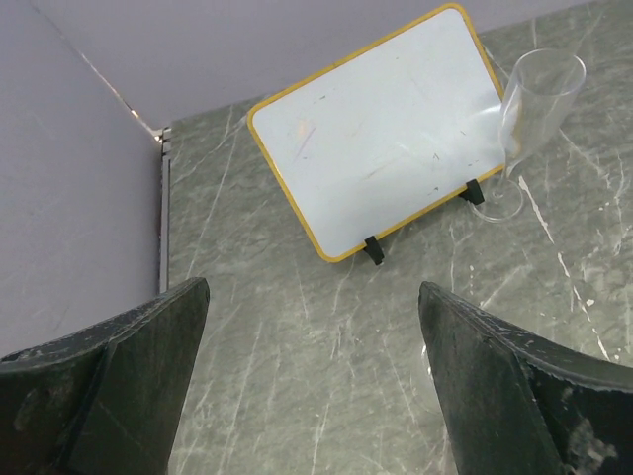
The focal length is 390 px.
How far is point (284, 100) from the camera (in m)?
0.457
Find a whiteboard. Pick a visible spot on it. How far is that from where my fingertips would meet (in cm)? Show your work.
Where the fingertips would meet: pixel (318, 289), depth ≈ 14.9 cm
Whiteboard: pixel (368, 143), depth ≈ 47.1 cm
Forward = object depth − fingertip depth = 47.1 − 14.9 = 32.2 cm
Right of the fingertips ≈ 6.3 cm
Down from the fingertips ≈ -13.6 cm
Distance = √(forward² + right² + down²) = √(32.2² + 6.3² + (-13.6)²) = 35.5 cm
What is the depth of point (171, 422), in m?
0.115
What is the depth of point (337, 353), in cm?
46.2
